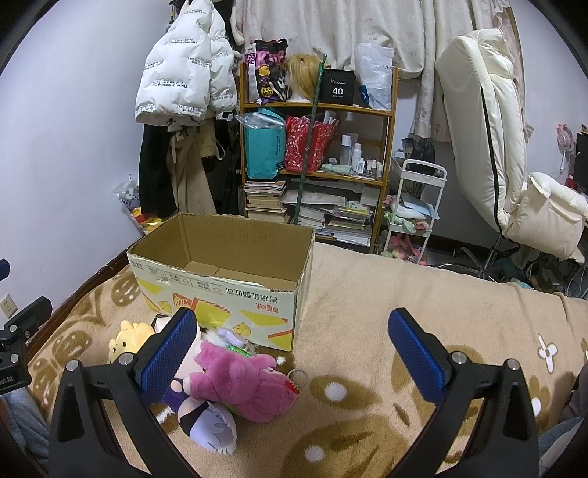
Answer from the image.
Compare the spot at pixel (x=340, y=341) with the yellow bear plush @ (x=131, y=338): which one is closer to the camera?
Pretty sure it's the yellow bear plush @ (x=131, y=338).

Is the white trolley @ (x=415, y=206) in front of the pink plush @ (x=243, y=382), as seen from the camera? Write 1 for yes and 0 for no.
0

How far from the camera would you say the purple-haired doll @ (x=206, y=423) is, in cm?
Maybe 14.8 cm.

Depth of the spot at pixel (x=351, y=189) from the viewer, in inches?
Looks like 41.8 in.

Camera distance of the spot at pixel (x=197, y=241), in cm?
I'd say 39.3 cm.

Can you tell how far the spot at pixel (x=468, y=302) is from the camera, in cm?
That's 34.4 cm.

